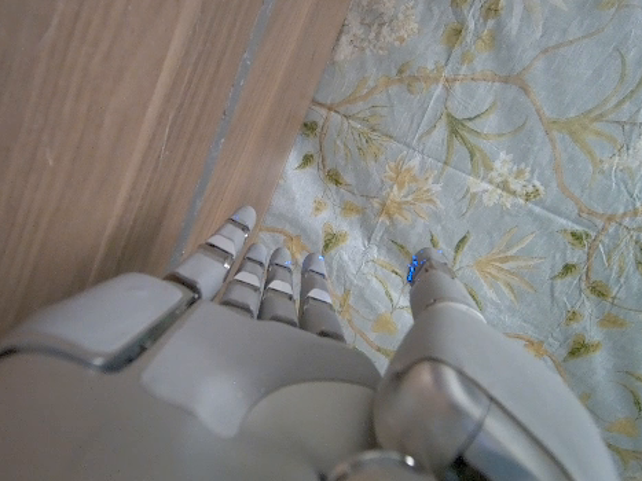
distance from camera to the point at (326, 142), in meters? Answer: Close to 0.499 metres.
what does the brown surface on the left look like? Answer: it looks like wood, with a visible grain and a thin grey strip running along it.
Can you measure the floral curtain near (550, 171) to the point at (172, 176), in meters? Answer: Somewhere around 0.502 metres.
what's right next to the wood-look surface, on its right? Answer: a pale fabric with a flower and branch pattern is next to it.
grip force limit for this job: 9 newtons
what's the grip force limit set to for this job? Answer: the grip force limit is 9 newtons.
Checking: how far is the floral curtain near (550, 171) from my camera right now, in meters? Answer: Maybe 0.458 metres.
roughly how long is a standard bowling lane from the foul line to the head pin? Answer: it's about 18 metres, or 60 feet.
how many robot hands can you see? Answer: just one
